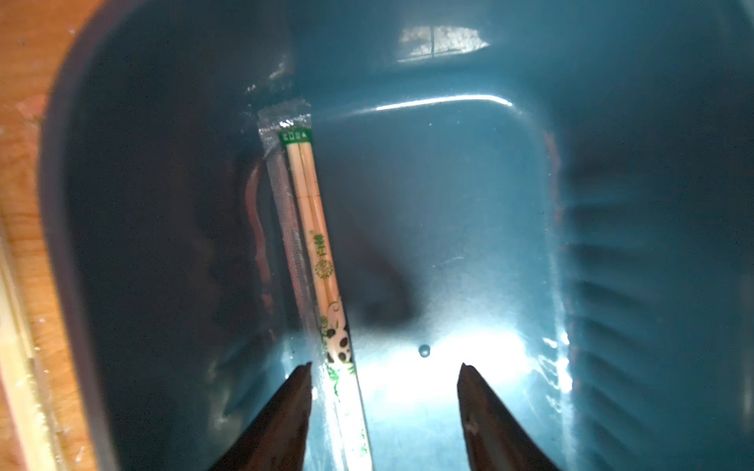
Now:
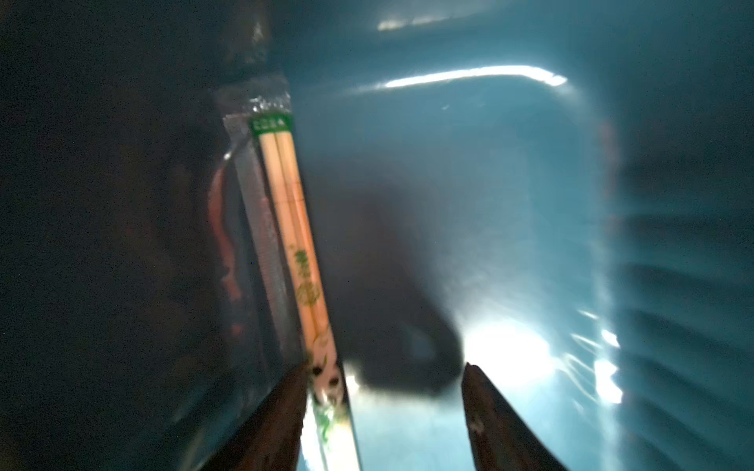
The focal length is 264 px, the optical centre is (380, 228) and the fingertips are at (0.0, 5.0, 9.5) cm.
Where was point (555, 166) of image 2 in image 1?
[515, 169]
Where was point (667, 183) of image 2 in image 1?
[595, 181]
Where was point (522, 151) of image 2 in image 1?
[490, 157]
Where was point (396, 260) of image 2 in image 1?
[393, 243]
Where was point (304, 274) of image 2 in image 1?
[320, 253]
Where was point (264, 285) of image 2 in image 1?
[288, 263]
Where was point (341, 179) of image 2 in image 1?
[349, 180]
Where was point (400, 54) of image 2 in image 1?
[395, 85]
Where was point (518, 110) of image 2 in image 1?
[486, 126]
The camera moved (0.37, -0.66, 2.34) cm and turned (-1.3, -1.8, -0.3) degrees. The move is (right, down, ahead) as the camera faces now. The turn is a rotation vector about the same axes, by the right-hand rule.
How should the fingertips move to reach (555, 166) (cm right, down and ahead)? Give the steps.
In image 1: (515, 169)
Lens distortion: small
With the camera's turn undone = (515, 169) rotated by (1.3, 1.8, 0.3) degrees = (527, 162)
Parallax in x = 527 - 555 = -28 px
Pixels from centre = 527 - 380 = 147 px
Depth = (focal length · move right - pixels from centre · move ahead) / parallax = (264 · 0.37 - 147 · 2.34) / (-28) = (97.68 - 343.98) / (-28) = -246.3 / (-28) = 8.8 cm
Right of the camera ≈ 5.8 cm
Down from the camera ≈ -1.9 cm
From the fingertips = (right, down, depth) - fingertips = (5.8, -1.9, 8.8) - (0.0, 5.0, 9.5) = (5.8, -6.9, -0.7) cm
Would closing now pinch that exact spot? no
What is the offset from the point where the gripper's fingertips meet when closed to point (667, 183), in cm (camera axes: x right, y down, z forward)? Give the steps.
In image 1: (595, 181)
Lens distortion: small
With the camera's turn undone = (595, 181) rotated by (1.3, 1.8, 0.3) degrees = (610, 175)
Parallax in x = 610 - 667 = -57 px
Pixels from centre = 610 - 380 = 230 px
Depth = (focal length · move right - pixels from centre · move ahead) / parallax = (264 · 0.37 - 230 · 2.34) / (-57) = (97.68 - 538.2) / (-57) = -440.52 / (-57) = 7.7 cm
Right of the camera = (x - centre x) · depth / focal length = (667 - 380) · 7.7 / 264 = 8.4 cm
Down from the camera = (y - centre y) · depth / focal length = (183 - 228) · 7.7 / 264 = -1.3 cm
From the fingertips = (right, down, depth) - fingertips = (8.4, -1.3, 7.7) - (0.0, 5.0, 9.5) = (8.4, -6.3, -1.8) cm
Would closing now pinch that exact spot? no
